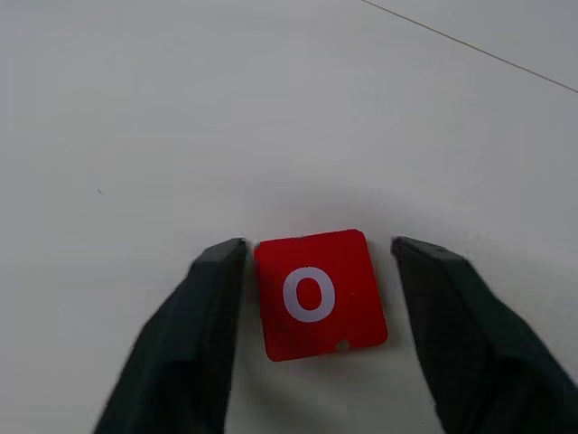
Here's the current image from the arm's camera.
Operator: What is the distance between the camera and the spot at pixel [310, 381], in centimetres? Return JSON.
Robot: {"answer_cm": 9.6}
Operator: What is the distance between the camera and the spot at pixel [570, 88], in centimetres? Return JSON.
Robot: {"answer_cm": 13.8}
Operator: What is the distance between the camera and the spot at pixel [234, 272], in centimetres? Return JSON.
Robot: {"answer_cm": 9.0}
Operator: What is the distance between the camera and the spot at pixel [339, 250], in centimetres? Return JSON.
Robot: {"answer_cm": 9.6}
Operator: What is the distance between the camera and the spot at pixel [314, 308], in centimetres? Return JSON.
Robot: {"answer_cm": 9.3}
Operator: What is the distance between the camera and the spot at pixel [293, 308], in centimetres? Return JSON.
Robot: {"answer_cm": 9.3}
